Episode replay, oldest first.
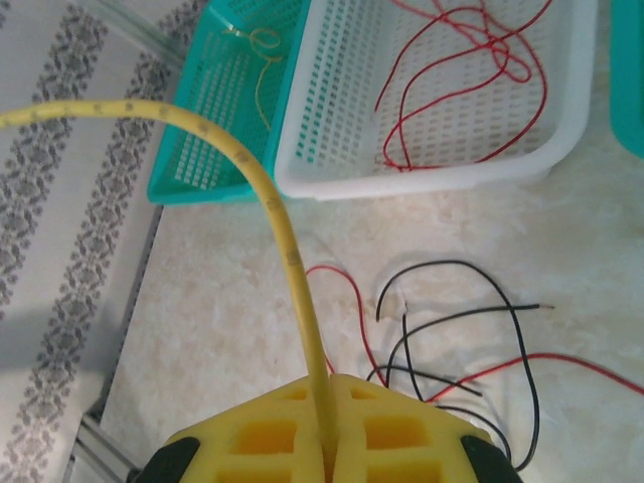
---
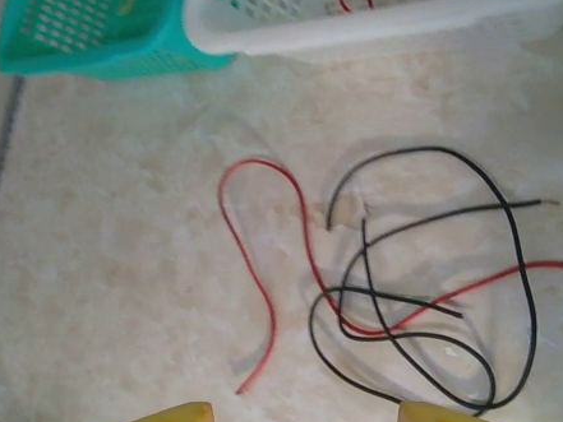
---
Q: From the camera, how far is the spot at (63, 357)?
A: The camera is 52.4 centimeters from the spot at (63, 357).
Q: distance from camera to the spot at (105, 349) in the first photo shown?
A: 75.3 centimeters or so.
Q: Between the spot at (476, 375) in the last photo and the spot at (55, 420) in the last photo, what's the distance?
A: Estimated: 42.7 centimeters.
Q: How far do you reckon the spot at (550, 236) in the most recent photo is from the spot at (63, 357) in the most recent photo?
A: 47.4 centimeters
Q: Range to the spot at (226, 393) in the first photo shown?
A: Depth: 50.3 centimeters.
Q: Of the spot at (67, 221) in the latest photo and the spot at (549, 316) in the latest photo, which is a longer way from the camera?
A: The spot at (67, 221) in the latest photo is further.
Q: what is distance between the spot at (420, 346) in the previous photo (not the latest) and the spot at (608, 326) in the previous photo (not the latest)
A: Approximately 14.5 centimeters.
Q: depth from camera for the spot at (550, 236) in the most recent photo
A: 28.8 centimeters from the camera.
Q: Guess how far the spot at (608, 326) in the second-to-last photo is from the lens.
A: Close to 27.9 centimeters.
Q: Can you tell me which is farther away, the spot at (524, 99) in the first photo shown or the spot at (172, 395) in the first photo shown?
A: I'd go with the spot at (172, 395) in the first photo shown.
